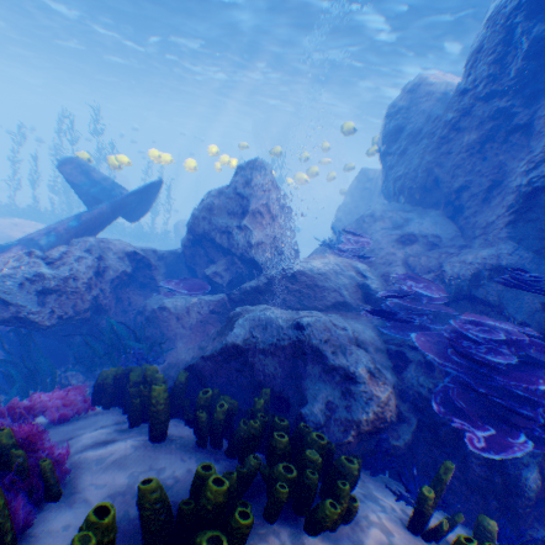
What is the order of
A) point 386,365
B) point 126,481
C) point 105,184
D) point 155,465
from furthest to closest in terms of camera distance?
1. point 105,184
2. point 386,365
3. point 155,465
4. point 126,481

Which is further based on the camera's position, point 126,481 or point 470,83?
point 470,83

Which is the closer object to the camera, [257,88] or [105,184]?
[105,184]

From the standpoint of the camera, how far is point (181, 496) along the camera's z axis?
10.7 feet

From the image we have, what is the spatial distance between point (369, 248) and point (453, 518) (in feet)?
23.2

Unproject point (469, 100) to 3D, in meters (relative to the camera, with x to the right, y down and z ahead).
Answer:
(4.28, -3.72, 8.88)

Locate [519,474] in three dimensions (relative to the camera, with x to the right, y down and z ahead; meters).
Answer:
(2.83, 2.32, 4.46)

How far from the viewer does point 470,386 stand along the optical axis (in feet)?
15.5

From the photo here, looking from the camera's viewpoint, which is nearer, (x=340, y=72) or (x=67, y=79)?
(x=340, y=72)

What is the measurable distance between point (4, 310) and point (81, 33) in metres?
27.3

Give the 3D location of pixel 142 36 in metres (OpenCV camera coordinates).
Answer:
(-8.18, -14.73, 25.38)

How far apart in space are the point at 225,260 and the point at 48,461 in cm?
670

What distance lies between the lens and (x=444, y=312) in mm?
7529

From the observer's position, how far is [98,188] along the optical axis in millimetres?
12675

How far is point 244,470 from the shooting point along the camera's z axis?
3.34 meters

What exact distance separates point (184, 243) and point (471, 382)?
306 inches

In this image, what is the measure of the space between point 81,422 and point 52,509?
1744 millimetres

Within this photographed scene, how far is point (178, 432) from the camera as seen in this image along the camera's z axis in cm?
437

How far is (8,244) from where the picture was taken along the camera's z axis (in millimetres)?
9255

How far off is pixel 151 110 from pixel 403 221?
49.1 metres

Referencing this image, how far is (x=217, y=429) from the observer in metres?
4.07

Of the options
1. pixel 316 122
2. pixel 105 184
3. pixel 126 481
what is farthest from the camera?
pixel 316 122

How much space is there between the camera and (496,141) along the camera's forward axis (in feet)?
27.1
